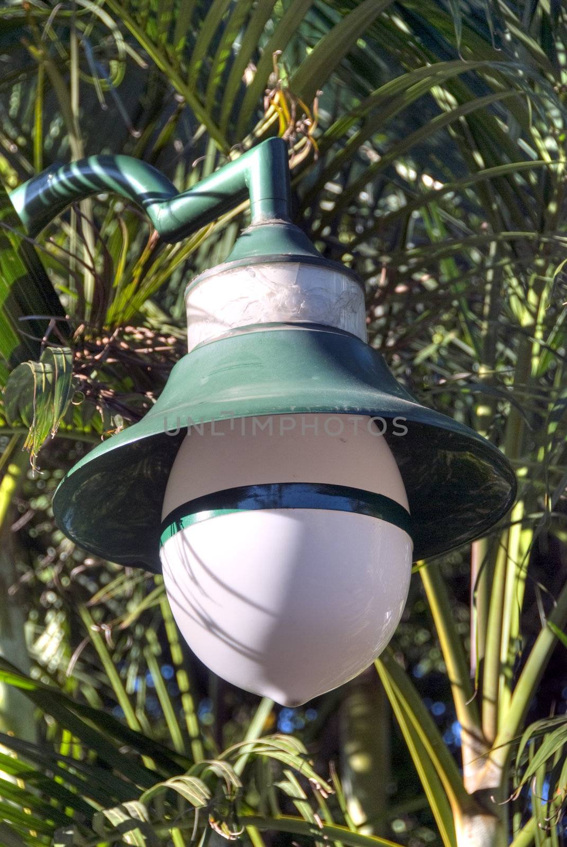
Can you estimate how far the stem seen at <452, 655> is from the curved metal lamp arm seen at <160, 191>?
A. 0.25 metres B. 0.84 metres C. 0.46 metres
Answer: B
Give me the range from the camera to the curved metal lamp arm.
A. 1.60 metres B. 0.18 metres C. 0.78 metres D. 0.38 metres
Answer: A
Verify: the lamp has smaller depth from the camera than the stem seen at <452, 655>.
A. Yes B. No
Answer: A
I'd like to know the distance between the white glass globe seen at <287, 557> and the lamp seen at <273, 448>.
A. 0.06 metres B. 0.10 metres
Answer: B
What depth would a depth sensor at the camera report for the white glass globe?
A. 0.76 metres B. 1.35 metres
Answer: B
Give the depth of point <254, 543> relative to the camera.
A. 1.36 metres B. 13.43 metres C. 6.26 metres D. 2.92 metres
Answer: A
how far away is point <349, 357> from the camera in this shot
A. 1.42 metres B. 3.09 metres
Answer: A
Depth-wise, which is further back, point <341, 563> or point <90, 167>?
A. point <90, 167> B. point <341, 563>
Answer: A
